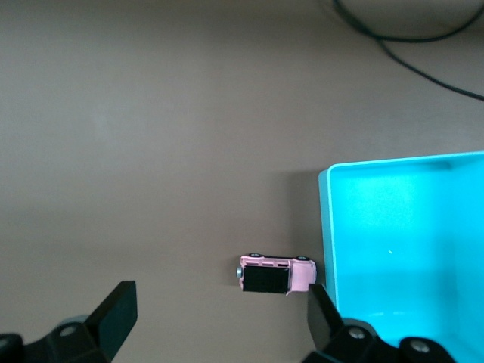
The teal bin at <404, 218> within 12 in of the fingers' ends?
No.
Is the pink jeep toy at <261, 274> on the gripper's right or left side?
Right.
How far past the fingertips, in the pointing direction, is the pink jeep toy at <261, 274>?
Around 28.5 cm.
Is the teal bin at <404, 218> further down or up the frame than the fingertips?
Up.
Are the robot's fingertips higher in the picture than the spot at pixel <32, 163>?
No.
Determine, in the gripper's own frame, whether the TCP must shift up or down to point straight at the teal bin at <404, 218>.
Down.
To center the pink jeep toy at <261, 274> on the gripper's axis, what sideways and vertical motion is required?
4.1 cm right, then 11.8 cm down.
